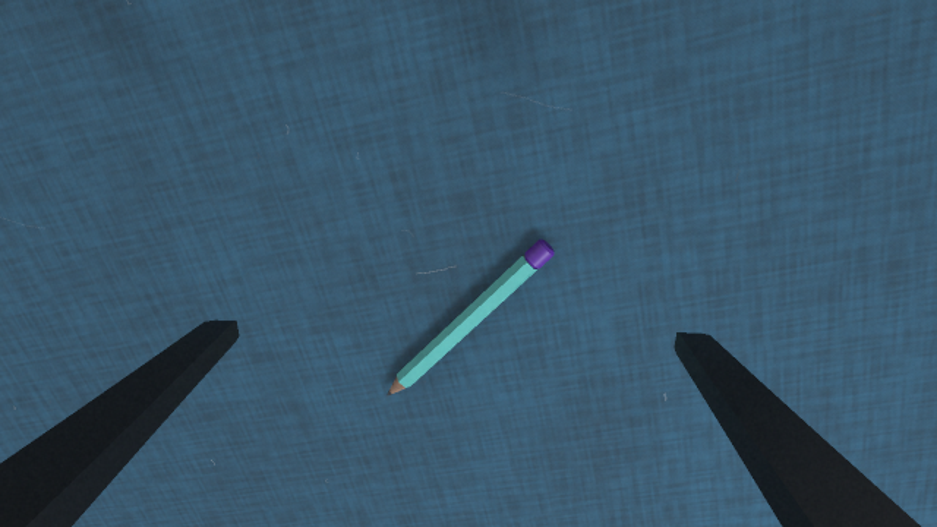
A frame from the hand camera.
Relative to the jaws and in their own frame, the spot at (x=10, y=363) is 20.0 cm left, 6.6 cm down and 8.2 cm forward.
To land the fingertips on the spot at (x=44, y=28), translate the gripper 14.2 cm left, 6.7 cm up and 8.1 cm forward.
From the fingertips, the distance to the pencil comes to 7.8 cm.
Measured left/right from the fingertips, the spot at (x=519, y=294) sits 1.9 cm right.
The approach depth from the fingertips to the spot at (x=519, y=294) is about 7.8 cm.
